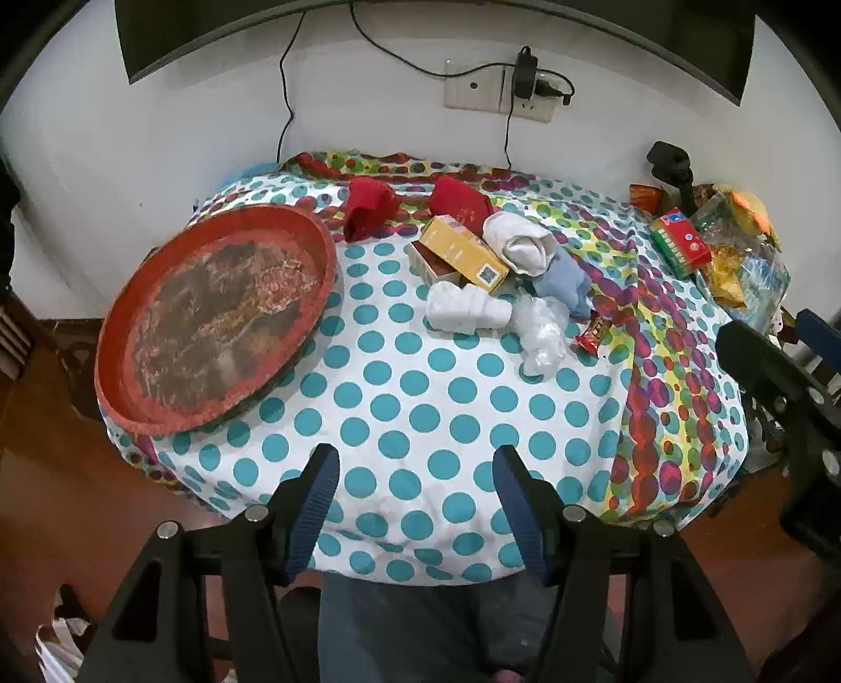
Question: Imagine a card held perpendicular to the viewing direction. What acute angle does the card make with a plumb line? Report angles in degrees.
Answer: 56°

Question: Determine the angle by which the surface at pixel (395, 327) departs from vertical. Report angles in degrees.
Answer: 90°

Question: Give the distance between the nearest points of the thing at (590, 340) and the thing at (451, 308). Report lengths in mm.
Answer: 70 millimetres

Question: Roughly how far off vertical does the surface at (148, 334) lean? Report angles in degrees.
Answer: 89°

